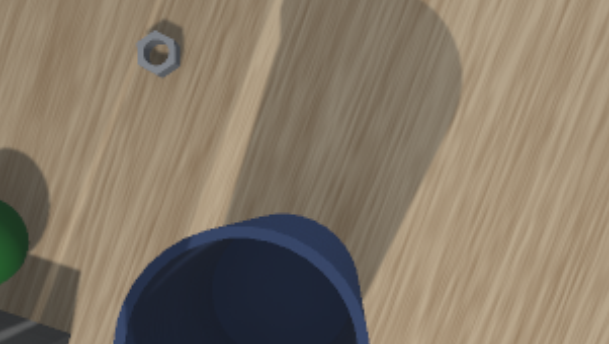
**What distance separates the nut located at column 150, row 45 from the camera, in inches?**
Looks like 10.6 inches.

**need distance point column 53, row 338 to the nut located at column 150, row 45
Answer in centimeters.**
About 13.2 centimeters apart.

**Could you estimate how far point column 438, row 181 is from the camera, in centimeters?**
Roughly 26.3 centimeters.

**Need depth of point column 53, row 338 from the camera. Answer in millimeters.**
259 millimeters or so.

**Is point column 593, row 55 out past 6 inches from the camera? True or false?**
true

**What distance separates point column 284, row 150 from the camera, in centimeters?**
Looks like 26.8 centimeters.

